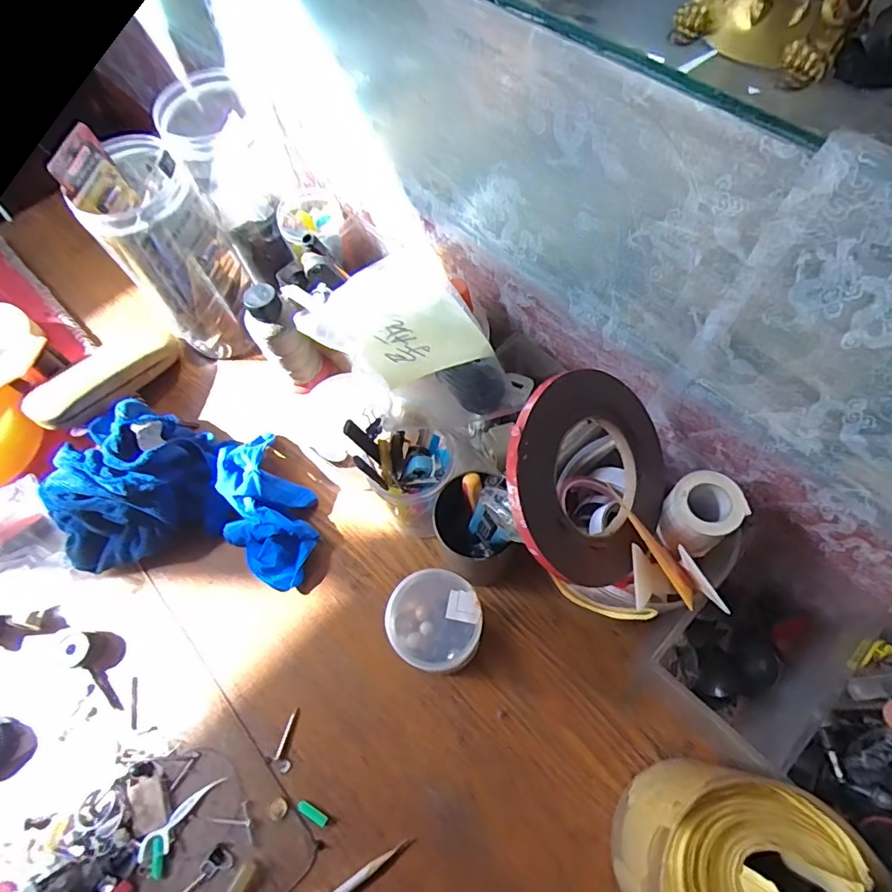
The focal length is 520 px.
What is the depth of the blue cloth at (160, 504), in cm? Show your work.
Endpoints: (40, 482), (314, 508)
Actual size ≈ 25.2 cm
Size in the image = √((314 − 40)² + (508 − 482)²) = 275 px
Distance from the camera = focal length × actual size / size in the image = 520 × 25.2 / 275 = 47.7 cm
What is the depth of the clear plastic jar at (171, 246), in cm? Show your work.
Endpoints: (106, 141), (254, 353)
Actual size ≈ 26.2 cm
Size in the image = √((254 − 106)² + (353 − 141)²) = 259 px
Distance from the camera = focal length × actual size / size in the image = 520 × 26.2 / 259 = 52.6 cm
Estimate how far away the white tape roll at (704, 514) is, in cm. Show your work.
Endpoints: (662, 540), (736, 483)
Actual size ≈ 6.6 cm
Size in the image = √((736 − 662)² + (540 − 483)²) = 93 px
Distance from the camera = focal length × actual size / size in the image = 520 × 6.6 / 93 = 36.9 cm
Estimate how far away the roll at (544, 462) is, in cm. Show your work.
Endpoints: (586, 368), (586, 587)
Actual size ≈ 14.1 cm
Size in the image = 587 − 368 = 219 px
Distance from the camera = focal length × actual size / size in the image = 520 × 14.1 / 219 = 33.5 cm
